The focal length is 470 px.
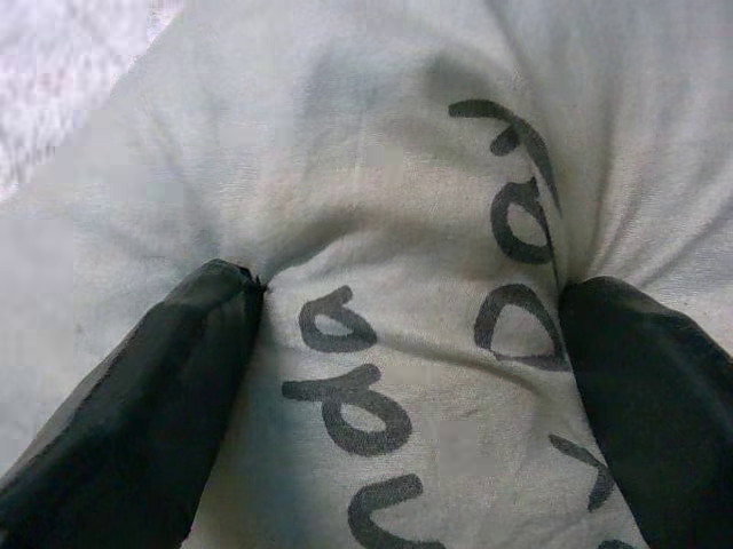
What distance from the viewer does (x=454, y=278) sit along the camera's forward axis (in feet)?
0.285

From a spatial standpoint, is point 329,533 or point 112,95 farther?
point 112,95

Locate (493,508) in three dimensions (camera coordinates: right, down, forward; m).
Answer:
(0.021, 0.041, 0.080)

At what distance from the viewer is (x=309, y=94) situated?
84 mm

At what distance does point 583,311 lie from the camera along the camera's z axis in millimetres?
91

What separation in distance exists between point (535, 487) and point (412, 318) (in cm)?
3.6

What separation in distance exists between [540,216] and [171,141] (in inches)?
2.95

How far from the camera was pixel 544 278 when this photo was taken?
0.092 metres

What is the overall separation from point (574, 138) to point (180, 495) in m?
0.095

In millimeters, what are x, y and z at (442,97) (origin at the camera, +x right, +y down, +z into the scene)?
(13, -31, 83)

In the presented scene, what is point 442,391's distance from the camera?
8.4 centimetres

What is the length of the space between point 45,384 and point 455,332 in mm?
82

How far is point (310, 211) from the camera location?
0.280ft

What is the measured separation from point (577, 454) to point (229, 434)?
0.064 m

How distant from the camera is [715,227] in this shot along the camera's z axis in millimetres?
96

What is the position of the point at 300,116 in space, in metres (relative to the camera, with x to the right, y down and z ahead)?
(-0.012, -0.028, 0.085)

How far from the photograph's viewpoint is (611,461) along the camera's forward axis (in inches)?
3.30

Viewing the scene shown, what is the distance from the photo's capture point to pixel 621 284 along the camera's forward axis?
9.2 centimetres

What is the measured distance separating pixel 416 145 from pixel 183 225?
4.9 cm
